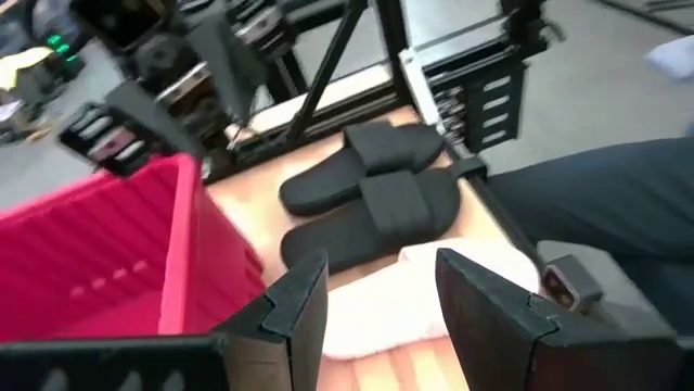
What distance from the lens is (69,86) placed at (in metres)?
4.031

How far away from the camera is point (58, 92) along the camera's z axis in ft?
13.116

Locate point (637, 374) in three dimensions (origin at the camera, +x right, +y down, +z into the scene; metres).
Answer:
(0.033, 0.020, 0.040)

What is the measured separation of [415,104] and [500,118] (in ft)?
0.727

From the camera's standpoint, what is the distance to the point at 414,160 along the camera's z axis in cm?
51.7

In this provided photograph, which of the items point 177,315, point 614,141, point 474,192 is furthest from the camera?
point 614,141

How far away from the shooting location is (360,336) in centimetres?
37.4

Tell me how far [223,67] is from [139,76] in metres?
0.066

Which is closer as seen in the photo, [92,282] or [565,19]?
[92,282]

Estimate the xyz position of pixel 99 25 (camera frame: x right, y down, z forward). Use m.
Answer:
(-0.159, -0.110, 0.221)

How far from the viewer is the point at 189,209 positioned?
31.2 cm

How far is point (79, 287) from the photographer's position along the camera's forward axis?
0.479m

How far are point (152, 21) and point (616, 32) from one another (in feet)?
8.517

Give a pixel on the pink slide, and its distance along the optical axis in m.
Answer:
[412, 293], 0.388 m

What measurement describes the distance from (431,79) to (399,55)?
0.361 feet

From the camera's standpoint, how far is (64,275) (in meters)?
0.457

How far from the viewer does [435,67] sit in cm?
67.7
